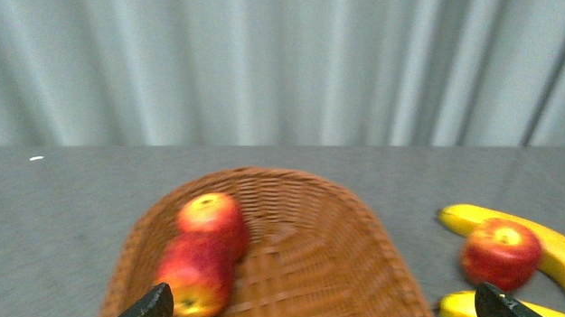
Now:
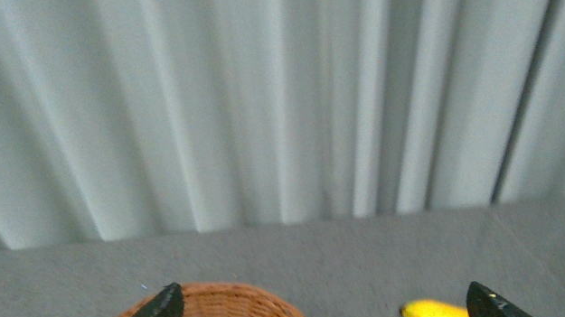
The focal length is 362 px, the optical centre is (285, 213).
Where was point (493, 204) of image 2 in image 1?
[523, 146]
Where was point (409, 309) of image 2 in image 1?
[447, 210]
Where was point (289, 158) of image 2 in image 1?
[339, 76]
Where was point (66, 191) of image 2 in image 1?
[119, 95]
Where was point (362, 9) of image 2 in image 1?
out of view
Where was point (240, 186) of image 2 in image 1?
[285, 104]
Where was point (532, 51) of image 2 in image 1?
out of view
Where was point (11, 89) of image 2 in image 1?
out of view
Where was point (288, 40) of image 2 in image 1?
out of view
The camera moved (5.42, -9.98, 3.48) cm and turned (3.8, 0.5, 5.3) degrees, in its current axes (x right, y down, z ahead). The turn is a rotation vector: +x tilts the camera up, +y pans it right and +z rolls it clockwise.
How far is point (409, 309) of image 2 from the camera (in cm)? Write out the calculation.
Same point in image 1: (447, 210)
Lens distortion: small
With the camera's turn undone = (447, 210) rotated by (-3.8, -0.5, -5.3) degrees = (443, 219)
Parallax in y = 219 − 309 = -90 px
Pixels from centre = 219 − 213 = 6 px
Depth = (focal length × move down − pixels from centre × move ahead) / parallax = (362 × (-9.98) − 6 × 3.48) / (-90) = (-3612.76 − 20.88) / (-90) = -3633.64 / (-90) = 40.4 cm
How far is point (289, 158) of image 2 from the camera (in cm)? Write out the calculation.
Same point in image 1: (339, 76)
Lens distortion: small
With the camera's turn undone = (339, 76) rotated by (-3.8, -0.5, -5.3) degrees = (323, 99)
Parallax in y = 99 − 158 = -59 px
Pixels from centre = 99 − 213 = -114 px
Depth = (focal length × move down − pixels from centre × move ahead) / parallax = (362 × (-9.98) − (-114) × 3.48) / (-59) = (-3612.76 − (-396.72)) / (-59) = -3216.04 / (-59) = 54.5 cm
